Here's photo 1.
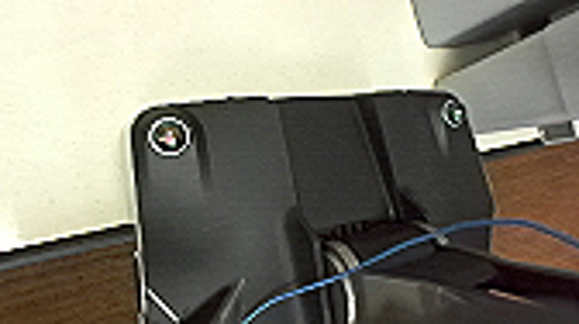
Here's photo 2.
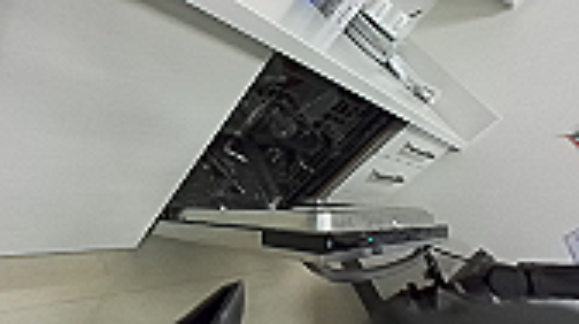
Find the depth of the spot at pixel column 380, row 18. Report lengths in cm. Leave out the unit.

122.4

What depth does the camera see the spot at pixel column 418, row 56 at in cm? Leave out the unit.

149.1

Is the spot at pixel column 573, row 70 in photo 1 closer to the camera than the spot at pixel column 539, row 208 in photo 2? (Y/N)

Y.

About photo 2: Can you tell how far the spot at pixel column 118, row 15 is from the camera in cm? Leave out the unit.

40.5

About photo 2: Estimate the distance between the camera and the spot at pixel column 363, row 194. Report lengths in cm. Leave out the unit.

129.0

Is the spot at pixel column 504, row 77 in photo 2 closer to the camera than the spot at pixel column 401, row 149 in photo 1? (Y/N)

N.

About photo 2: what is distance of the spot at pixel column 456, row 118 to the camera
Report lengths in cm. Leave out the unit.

138.6

